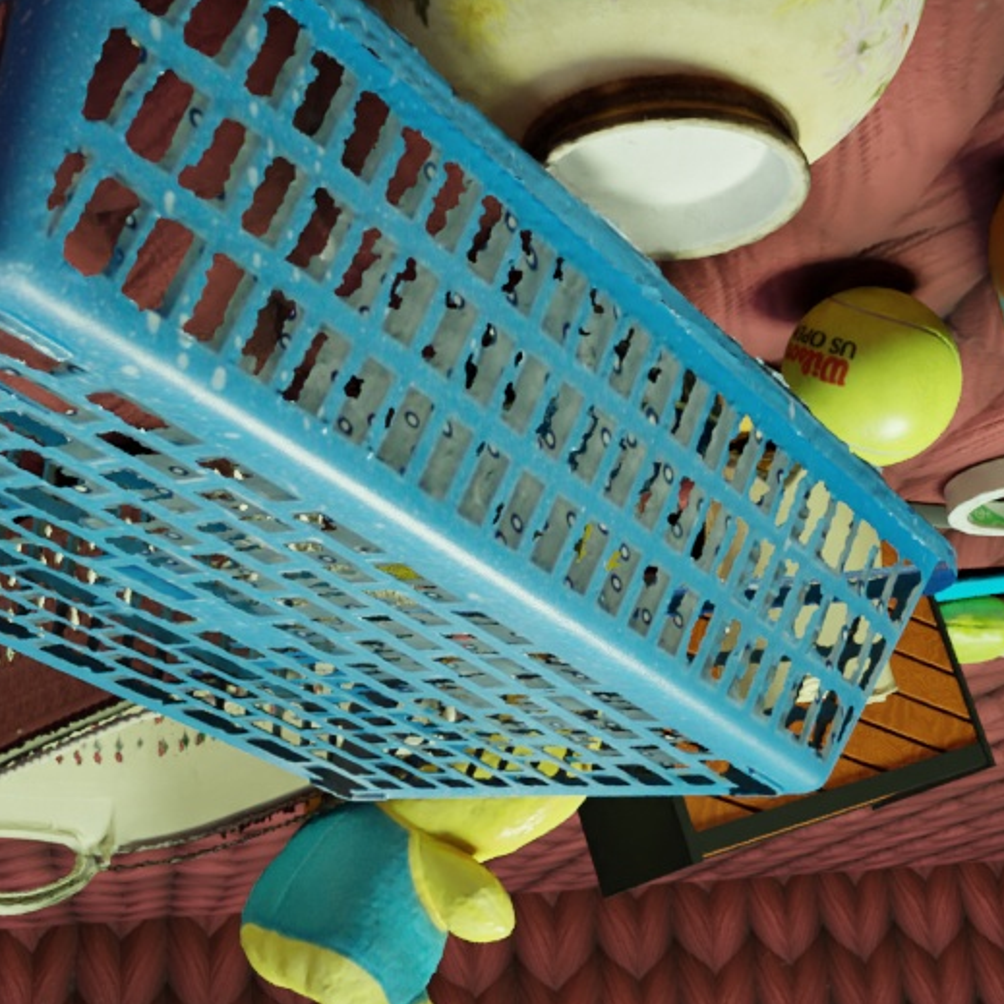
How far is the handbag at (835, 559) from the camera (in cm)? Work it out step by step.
Endpoints: (814, 484), (868, 704)
Physical size ≈ 9.9 cm
Size in the image = √((868 - 814)² + (704 - 484)²) = 227 px
Focal length ≈ 1780 px
Depth = focal length · physical size / size in the image = 1780 · 9.9 / 227 = 77.6 cm
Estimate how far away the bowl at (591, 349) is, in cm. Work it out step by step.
Endpoints: (461, 387), (717, 389)
Physical size ≈ 9.1 cm
Size in the image = √((717 - 461)² + (389 - 387)²) = 256 px
Depth = focal length · physical size / size in the image = 1780 · 9.1 / 256 = 63.3 cm
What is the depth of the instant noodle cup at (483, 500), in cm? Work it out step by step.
Endpoints: (380, 566), (638, 441)
Physical size ≈ 11.5 cm
Size in the image = √((638 - 380)² + (566 - 441)²) = 287 px
Depth = focal length · physical size / size in the image = 1780 · 11.5 / 287 = 71.3 cm
